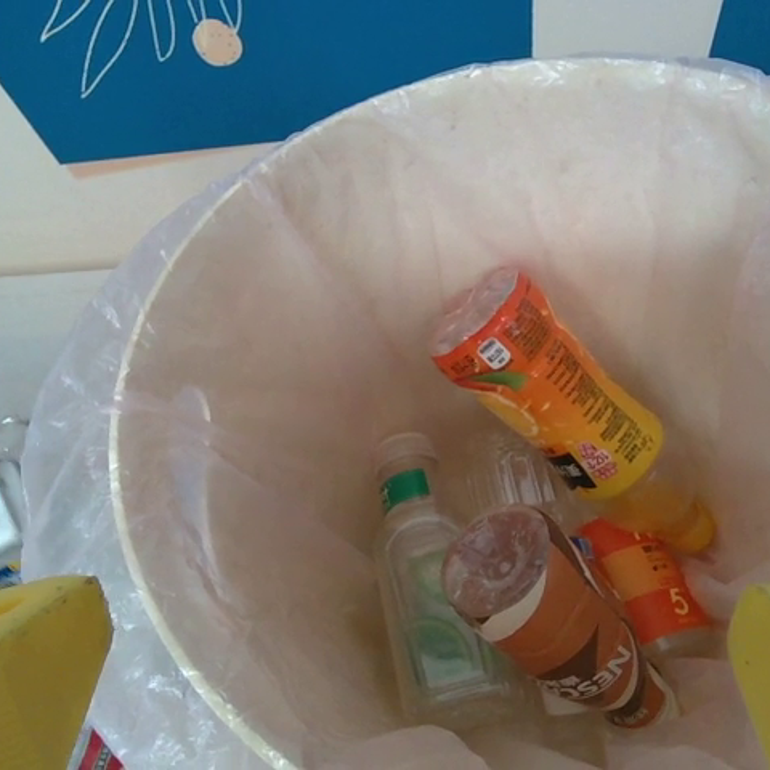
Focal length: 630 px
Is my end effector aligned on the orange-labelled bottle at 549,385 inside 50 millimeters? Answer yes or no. no
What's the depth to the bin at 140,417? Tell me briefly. 193 millimeters.
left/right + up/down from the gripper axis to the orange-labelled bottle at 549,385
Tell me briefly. You'd move 66 millimeters to the right and 69 millimeters down.
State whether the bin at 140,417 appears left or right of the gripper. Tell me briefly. Going by the photo, left.
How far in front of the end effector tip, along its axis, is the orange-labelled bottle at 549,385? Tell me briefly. Roughly 212 millimeters ahead of the tips.
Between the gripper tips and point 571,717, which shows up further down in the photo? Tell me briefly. In the photo, point 571,717 appears further down.
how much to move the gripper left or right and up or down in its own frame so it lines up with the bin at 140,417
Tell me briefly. Move 85 millimeters to the left and 24 millimeters down.
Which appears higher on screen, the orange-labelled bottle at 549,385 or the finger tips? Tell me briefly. The orange-labelled bottle at 549,385 is higher in the image.
